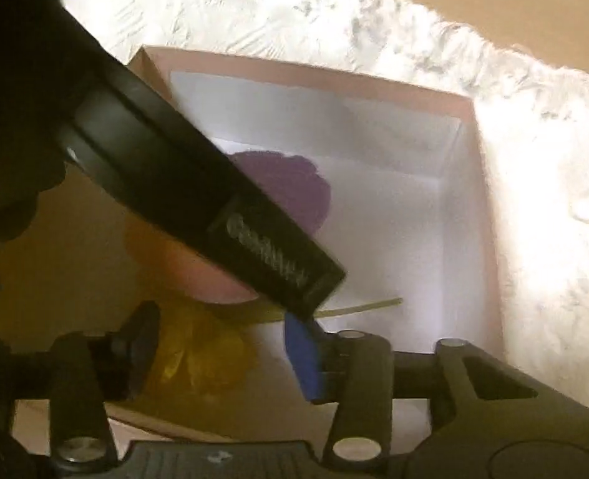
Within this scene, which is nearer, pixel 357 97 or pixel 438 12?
pixel 357 97

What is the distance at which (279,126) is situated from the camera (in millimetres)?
270

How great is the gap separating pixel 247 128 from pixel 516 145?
0.182 meters

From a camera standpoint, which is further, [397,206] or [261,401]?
[397,206]

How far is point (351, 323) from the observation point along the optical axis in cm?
22.0

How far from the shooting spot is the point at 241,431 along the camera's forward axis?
0.608 feet

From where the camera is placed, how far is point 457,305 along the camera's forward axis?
204 millimetres

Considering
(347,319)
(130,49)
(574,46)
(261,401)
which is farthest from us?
(130,49)

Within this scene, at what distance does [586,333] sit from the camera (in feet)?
0.705

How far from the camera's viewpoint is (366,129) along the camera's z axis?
25.9 centimetres

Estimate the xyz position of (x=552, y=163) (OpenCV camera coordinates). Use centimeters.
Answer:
(17.7, -4.7, 27.8)

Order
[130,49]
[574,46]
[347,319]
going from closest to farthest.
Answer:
[347,319] → [574,46] → [130,49]

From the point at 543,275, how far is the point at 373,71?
17.1 centimetres

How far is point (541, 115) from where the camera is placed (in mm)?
278

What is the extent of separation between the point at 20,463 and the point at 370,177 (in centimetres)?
25.5

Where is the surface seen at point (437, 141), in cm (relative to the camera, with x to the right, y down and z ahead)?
(8.3, -5.4, 25.5)

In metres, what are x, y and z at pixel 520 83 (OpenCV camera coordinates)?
(0.155, -0.100, 0.273)

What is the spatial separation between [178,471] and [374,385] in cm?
3.9

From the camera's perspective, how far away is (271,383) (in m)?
0.199

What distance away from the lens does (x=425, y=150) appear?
264mm

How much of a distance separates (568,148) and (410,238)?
13.4 centimetres

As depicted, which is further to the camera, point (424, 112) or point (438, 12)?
point (438, 12)

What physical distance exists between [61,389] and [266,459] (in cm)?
3.8
